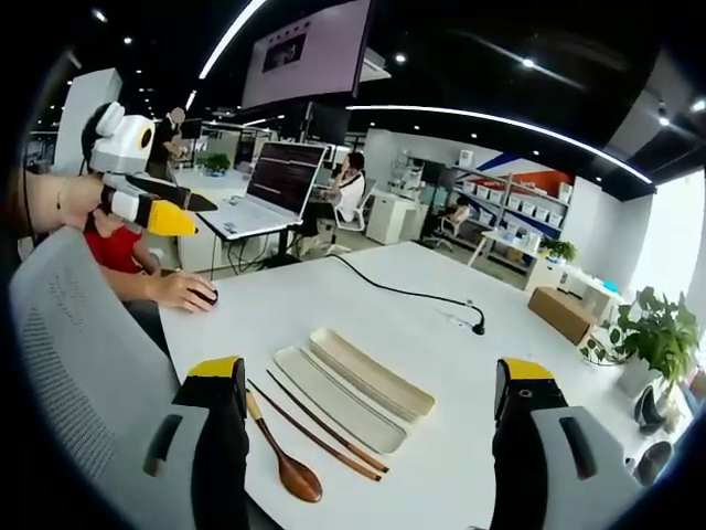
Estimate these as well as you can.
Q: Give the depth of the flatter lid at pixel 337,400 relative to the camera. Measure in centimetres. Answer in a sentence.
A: Along the camera's viewing axis, the flatter lid at pixel 337,400 is 30.0 centimetres out.
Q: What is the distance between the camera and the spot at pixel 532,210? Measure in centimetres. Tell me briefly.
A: The spot at pixel 532,210 sits 400.5 centimetres from the camera.
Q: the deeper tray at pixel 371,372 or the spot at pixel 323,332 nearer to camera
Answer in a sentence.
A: Checking the deeper tray at pixel 371,372 against the spot at pixel 323,332, the one with less depth is the deeper tray at pixel 371,372.
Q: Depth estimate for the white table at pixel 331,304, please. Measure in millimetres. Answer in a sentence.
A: The z-distance from the camera to the white table at pixel 331,304 is 551 millimetres.
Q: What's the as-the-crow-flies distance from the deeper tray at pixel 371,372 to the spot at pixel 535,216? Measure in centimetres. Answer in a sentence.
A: The Euclidean distance from the deeper tray at pixel 371,372 to the spot at pixel 535,216 measures 524.3 centimetres.
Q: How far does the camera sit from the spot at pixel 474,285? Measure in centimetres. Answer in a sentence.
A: Looking through the camera, the spot at pixel 474,285 is about 88.2 centimetres away.
